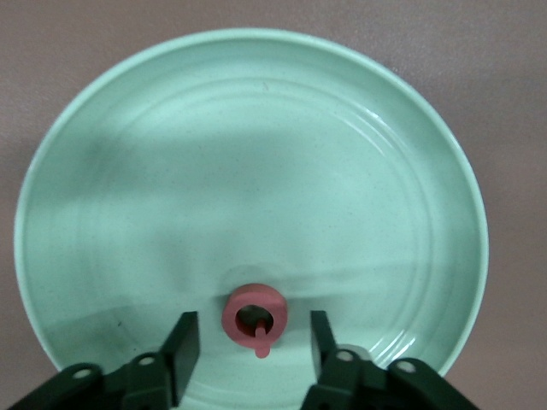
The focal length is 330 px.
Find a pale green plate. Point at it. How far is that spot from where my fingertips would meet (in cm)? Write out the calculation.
Where the fingertips would meet: pixel (253, 326), depth: about 16.4 cm
Pale green plate: pixel (257, 154), depth: about 14.8 cm
Ahead = object depth - fingertip depth = 14.8 - 16.4 = -1.6 cm
Right of the fingertips: about 0.3 cm
Down from the fingertips: about -8.3 cm
Straight-line distance = sqrt(ahead^2 + right^2 + down^2) = sqrt((-1.6)^2 + 0.3^2 + (-8.3)^2) = 8.5 cm
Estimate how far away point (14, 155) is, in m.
0.151
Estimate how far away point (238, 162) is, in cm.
14.9
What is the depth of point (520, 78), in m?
0.143
